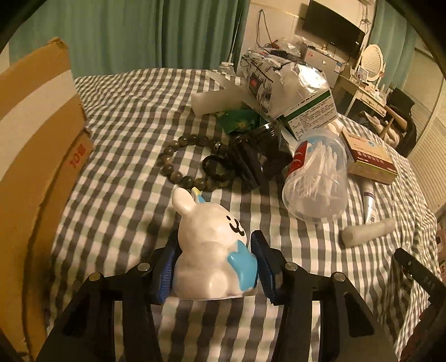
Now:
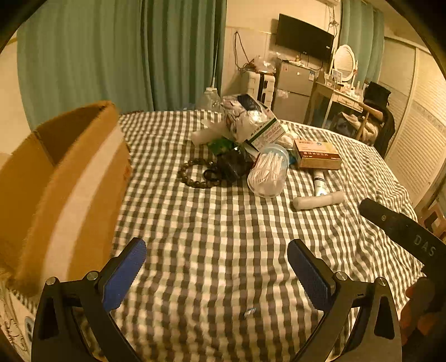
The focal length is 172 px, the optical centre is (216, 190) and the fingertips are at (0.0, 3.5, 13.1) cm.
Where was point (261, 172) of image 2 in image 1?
[307, 177]
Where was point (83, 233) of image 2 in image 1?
out of view
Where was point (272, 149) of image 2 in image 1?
[324, 139]
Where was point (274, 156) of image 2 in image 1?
[327, 151]
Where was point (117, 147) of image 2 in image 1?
[58, 107]
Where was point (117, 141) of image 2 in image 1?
[60, 99]
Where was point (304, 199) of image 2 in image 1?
[360, 230]
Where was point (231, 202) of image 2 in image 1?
[247, 228]
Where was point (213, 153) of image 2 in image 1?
[224, 129]
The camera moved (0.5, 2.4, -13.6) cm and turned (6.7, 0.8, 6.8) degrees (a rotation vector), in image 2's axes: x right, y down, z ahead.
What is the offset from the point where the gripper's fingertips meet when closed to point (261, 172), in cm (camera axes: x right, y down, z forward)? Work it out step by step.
In image 1: (307, 177)
Lens distortion: too large to triangulate
Estimated depth ≈ 26.7 cm
Right of the camera ≈ 7.3 cm
Down from the camera ≈ -2.8 cm
Offset = (right, down, depth) - fingertips = (7.3, -2.8, 26.7) - (0.0, 3.5, 13.1) = (7.3, -6.3, 13.6) cm
Between the fingers? no
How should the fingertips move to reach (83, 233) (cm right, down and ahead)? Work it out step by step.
In image 1: out of view, so can't triangulate
Estimated depth ≈ 12.9 cm
Right of the camera ≈ -13.1 cm
Down from the camera ≈ 4.3 cm
Offset = (right, down, depth) - fingertips = (-13.1, 4.3, 12.9) - (0.0, 3.5, 13.1) = (-13.1, 0.8, -0.2) cm
Between the fingers? no
